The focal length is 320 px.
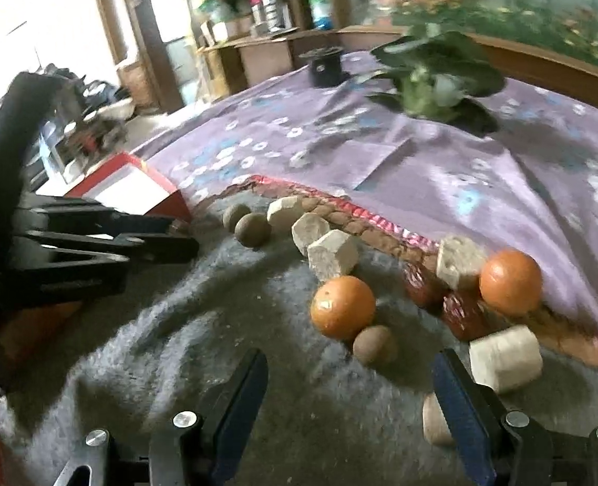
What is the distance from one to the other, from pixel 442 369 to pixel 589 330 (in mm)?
118

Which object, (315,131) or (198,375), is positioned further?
(315,131)

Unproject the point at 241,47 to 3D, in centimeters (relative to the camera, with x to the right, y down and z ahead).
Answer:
(-35.5, -110.0, 156.8)

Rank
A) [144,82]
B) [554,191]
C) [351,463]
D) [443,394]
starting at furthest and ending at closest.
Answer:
1. [144,82]
2. [554,191]
3. [351,463]
4. [443,394]

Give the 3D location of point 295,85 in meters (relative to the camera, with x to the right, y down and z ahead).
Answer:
(-0.014, -0.281, 0.533)

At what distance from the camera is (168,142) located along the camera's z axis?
1.541 ft

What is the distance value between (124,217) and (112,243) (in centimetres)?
5.2

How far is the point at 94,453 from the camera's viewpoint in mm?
55

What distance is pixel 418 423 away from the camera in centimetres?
12.4

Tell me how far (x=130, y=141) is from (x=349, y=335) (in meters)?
3.783

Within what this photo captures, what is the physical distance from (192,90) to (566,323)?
4314mm

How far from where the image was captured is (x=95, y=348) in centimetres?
19.5

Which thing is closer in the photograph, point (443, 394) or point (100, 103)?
point (443, 394)

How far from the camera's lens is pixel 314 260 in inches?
7.54

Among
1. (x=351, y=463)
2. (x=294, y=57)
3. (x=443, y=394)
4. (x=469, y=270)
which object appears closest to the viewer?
(x=443, y=394)

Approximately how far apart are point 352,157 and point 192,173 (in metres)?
0.187

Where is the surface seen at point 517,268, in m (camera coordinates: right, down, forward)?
(0.104, 0.010, 0.130)

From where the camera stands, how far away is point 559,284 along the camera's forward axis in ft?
0.482

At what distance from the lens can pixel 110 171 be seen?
0.429 meters

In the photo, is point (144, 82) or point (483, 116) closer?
point (483, 116)

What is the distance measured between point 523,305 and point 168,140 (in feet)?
1.667

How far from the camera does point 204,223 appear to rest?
0.880 ft

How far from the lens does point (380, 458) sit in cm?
11.7
